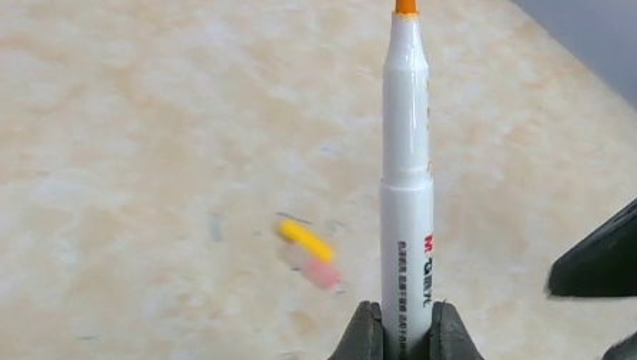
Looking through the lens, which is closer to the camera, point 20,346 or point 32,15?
point 20,346

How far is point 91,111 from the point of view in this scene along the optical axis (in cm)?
44.8

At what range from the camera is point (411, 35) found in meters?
0.103

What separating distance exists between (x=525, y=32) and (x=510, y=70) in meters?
0.067

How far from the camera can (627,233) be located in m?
0.172

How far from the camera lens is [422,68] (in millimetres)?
105

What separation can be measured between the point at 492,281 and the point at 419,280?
1.216 ft

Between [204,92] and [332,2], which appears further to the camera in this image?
[332,2]

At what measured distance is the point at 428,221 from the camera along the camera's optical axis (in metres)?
0.113

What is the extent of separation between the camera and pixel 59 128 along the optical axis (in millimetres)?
435

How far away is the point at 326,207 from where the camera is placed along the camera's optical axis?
457mm

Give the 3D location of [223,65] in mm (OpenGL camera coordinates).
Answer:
(-70, 86, -499)

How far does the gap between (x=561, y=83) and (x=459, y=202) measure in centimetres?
20.7

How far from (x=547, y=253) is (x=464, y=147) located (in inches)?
4.51

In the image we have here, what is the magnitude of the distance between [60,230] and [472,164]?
1.023 ft

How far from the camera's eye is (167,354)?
1.230 feet

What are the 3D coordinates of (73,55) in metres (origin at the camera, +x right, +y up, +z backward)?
(-0.167, 0.085, -0.468)

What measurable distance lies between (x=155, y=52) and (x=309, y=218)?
169mm

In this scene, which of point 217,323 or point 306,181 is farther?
point 306,181

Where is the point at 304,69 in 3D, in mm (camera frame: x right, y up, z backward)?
(-9, 88, -520)

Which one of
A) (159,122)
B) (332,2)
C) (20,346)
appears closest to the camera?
(20,346)

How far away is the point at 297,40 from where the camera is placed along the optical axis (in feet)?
1.753

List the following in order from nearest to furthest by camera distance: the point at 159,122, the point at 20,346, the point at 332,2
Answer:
the point at 20,346 → the point at 159,122 → the point at 332,2
